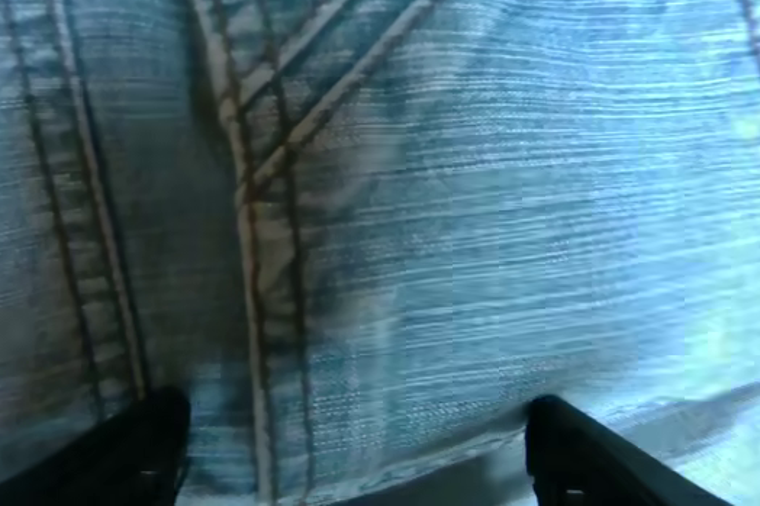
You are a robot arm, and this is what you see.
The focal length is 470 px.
* **fingertips to the denim:** 0.2 inches right, 1.5 inches up, 0.6 inches forward
